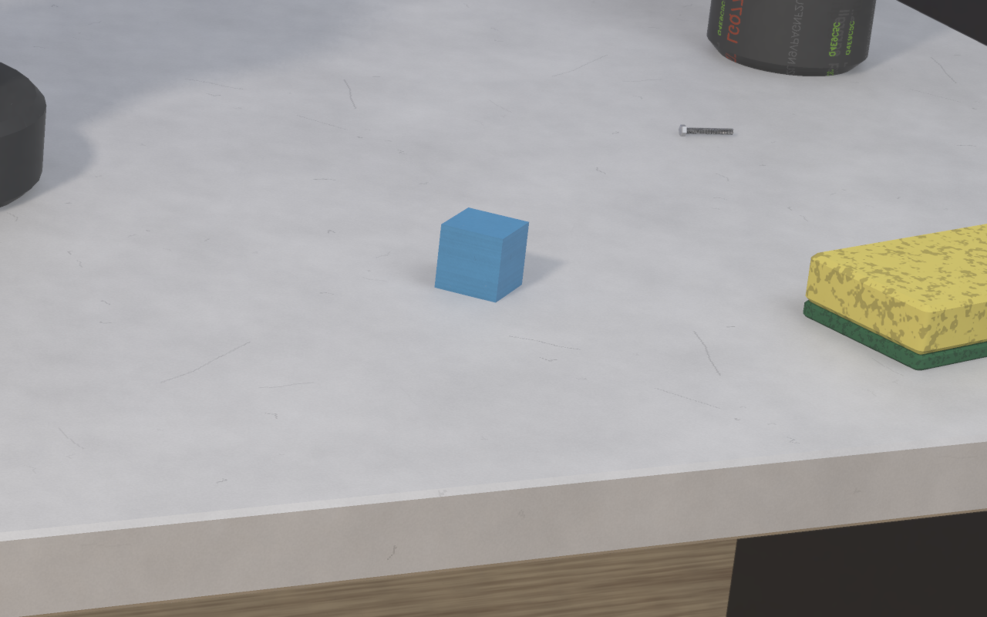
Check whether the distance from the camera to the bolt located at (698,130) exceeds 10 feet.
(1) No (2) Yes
(1) No
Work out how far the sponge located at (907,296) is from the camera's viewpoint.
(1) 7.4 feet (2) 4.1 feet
(2) 4.1 feet
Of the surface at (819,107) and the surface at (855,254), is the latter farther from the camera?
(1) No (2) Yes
(1) No
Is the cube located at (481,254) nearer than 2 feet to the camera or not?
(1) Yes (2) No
(2) No
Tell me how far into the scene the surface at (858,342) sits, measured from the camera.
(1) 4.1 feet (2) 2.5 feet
(1) 4.1 feet
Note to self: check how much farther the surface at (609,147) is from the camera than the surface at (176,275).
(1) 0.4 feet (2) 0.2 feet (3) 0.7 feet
(3) 0.7 feet
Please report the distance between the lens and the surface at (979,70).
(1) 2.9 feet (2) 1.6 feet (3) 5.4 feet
(3) 5.4 feet
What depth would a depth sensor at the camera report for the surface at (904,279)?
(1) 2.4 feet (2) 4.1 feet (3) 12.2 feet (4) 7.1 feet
(2) 4.1 feet
